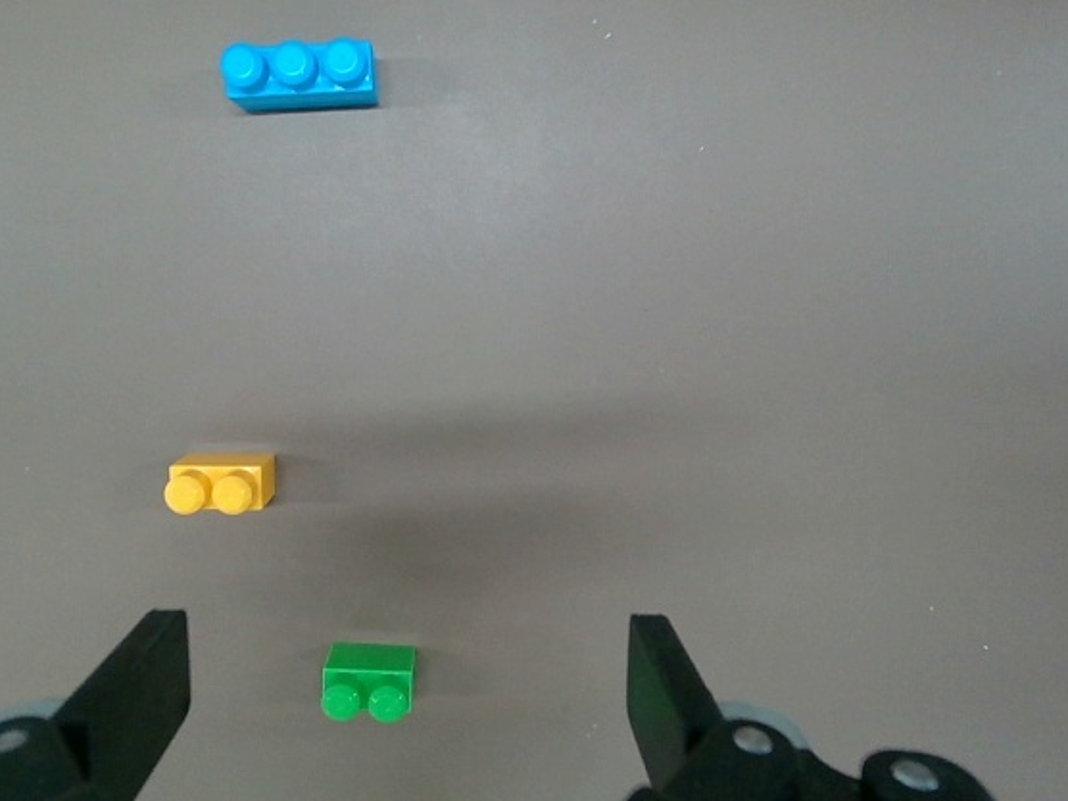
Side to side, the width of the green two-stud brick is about 62 millimetres.
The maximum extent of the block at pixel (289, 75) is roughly 92 millimetres.
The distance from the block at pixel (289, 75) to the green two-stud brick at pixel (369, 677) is 404 millimetres.
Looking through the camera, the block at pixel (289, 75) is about 461 millimetres away.
